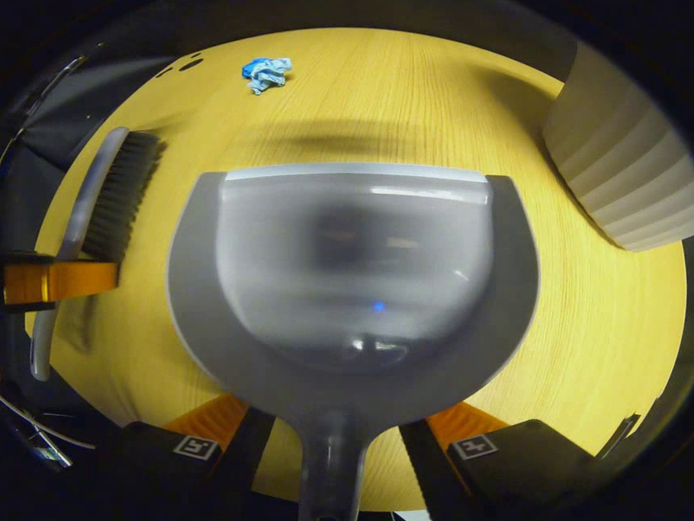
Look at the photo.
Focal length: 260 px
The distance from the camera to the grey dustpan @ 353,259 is 6 inches.
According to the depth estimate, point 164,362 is 6 inches from the camera.
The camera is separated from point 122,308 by 6 inches.
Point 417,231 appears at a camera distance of 6 inches.
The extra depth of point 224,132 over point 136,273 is 1 inch.
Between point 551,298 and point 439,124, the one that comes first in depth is point 551,298.
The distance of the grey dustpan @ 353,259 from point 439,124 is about 6 inches.
